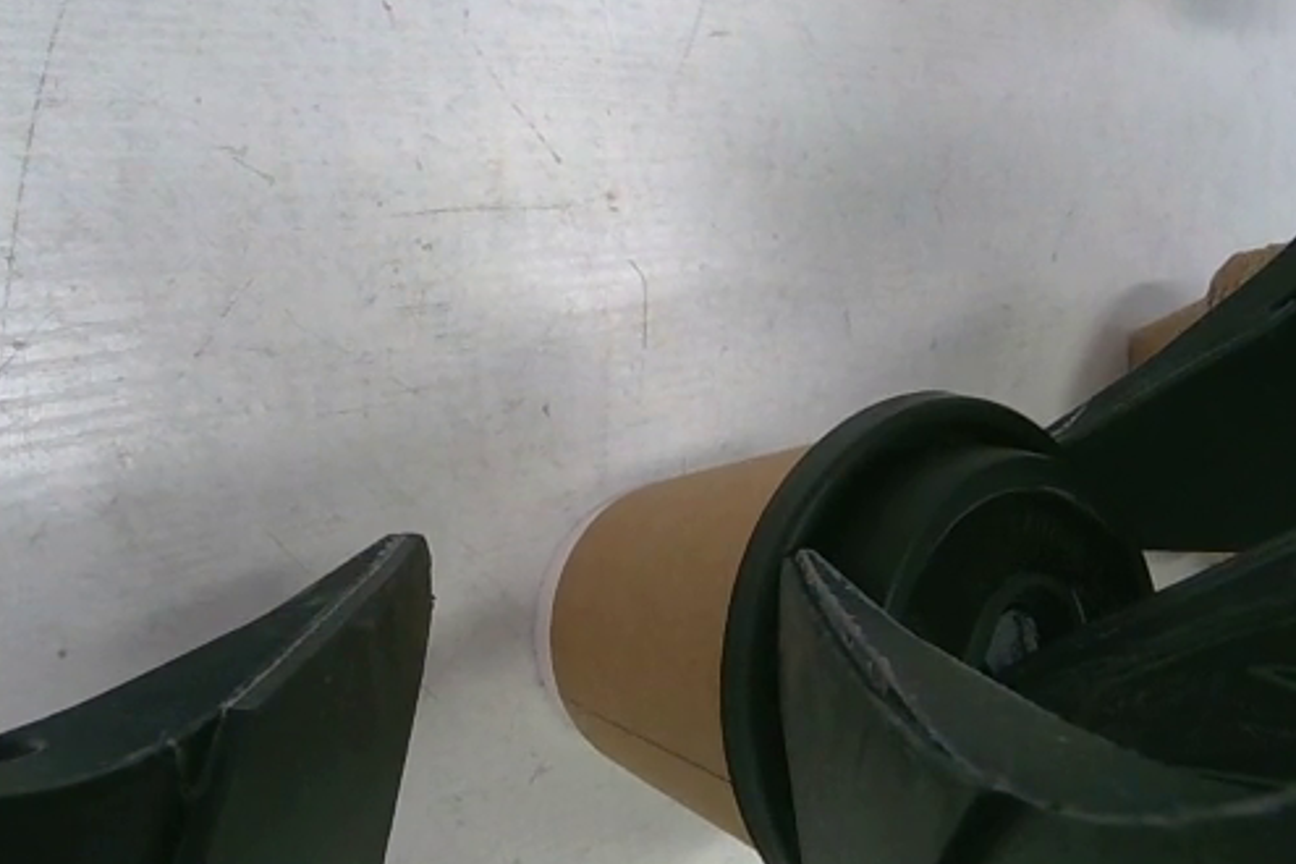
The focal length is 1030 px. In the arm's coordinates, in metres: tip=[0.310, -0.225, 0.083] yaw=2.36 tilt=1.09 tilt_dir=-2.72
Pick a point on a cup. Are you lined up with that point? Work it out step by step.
Cup: pixel (666, 621)
Where the gripper would land if it went straight down: (406, 558)
Offset right in the picture ≈ 0.020 m
Offset up in the picture ≈ -0.009 m
Picture right, in the arm's axes = (cos(yaw), sin(yaw)) = (cos(2.36), sin(2.36)) = (-0.710, 0.704)
Picture up, in the arm's axes = (-sin(yaw), cos(yaw)) = (-0.704, -0.710)
Move = offset right × picture right + offset up × picture up = 0.020 × (-0.710, 0.704) + (-0.009) × (-0.704, -0.710) = (-0.008, 0.020) m
New position = tip + move = (0.310, -0.225) + (-0.008, 0.020) = (0.302, -0.205) m
Distance to move = √((-0.008)² + 0.020²) = 0.022 m
Lined up (within 0.02 m)? 0.022 ≥ 0.02, so no
